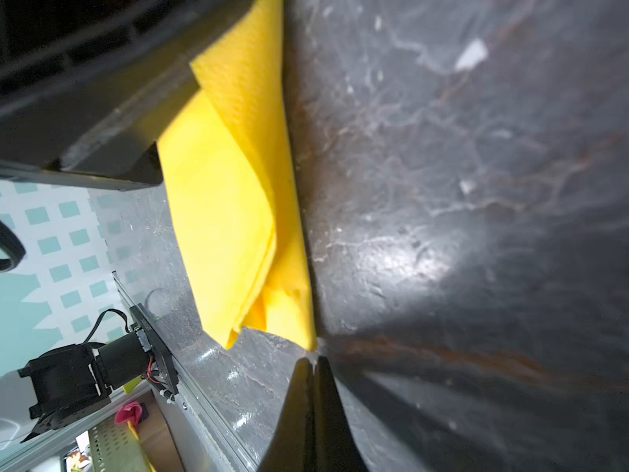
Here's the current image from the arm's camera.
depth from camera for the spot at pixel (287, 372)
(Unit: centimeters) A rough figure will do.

about 13 cm

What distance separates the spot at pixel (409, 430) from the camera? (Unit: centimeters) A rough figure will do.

about 8 cm

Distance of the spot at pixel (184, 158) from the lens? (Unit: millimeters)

about 90 mm

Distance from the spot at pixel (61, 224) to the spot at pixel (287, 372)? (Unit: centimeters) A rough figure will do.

about 69 cm

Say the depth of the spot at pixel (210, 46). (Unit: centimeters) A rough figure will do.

about 6 cm

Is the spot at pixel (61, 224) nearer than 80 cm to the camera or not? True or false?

true

